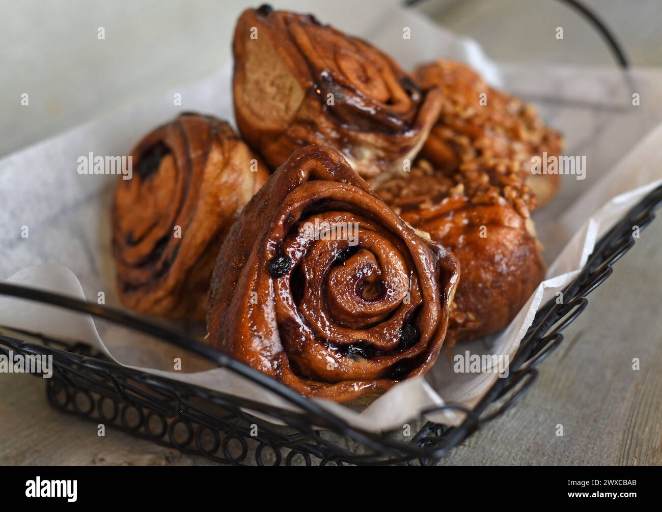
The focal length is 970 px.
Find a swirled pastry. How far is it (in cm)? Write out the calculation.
Position in the image: (328, 285)
Edges: (243, 211), (428, 368)
Apparent size = √((428 − 243)² + (368 − 211)²) = 243 px
Actual size ≈ 8.5 cm
Distance from the camera = focal length × actual size ÷ apparent size = 970 × 8.5 ÷ 243 = 33.9 cm
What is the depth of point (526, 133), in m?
0.466
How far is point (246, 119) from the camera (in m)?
0.410
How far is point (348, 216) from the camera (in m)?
0.341
